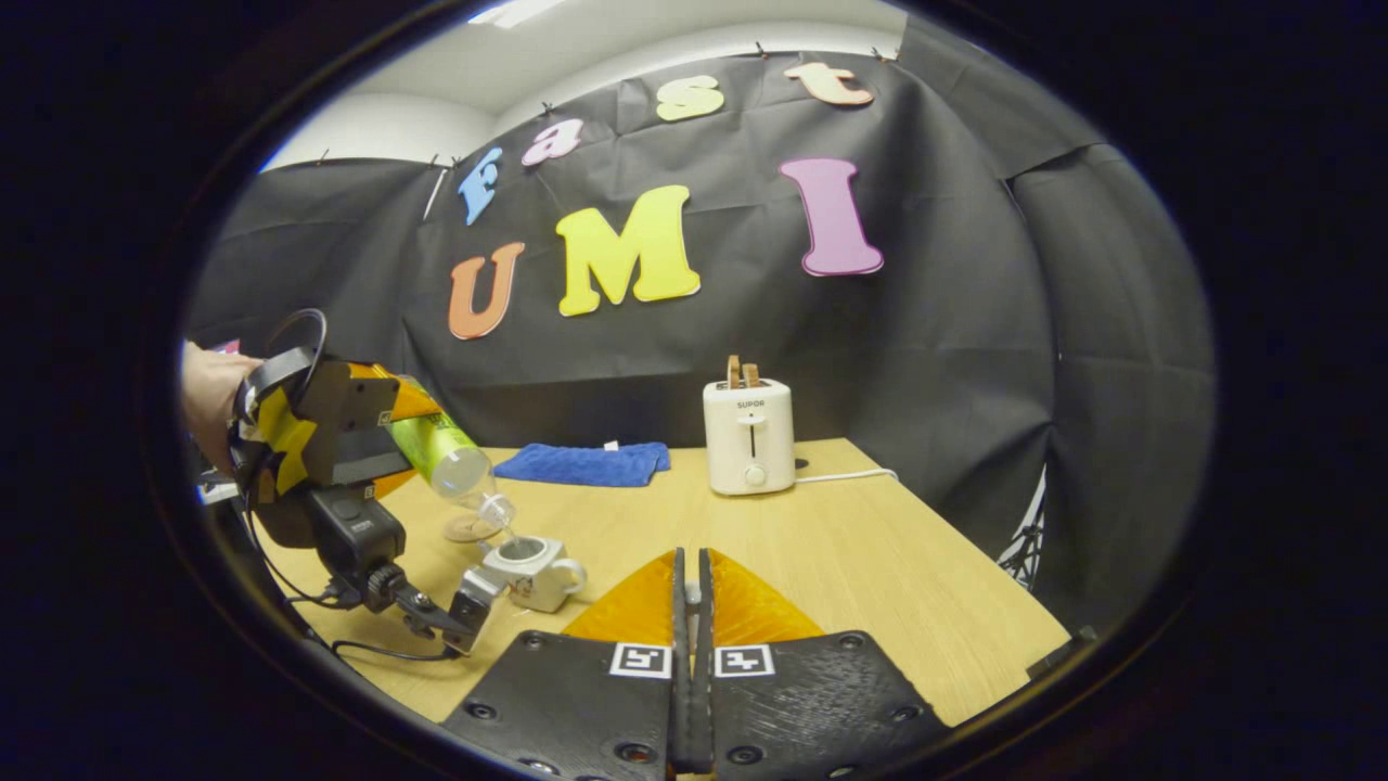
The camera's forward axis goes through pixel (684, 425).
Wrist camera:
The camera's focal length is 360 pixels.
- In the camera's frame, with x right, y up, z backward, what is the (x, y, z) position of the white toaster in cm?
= (8.1, -1.1, -46.9)
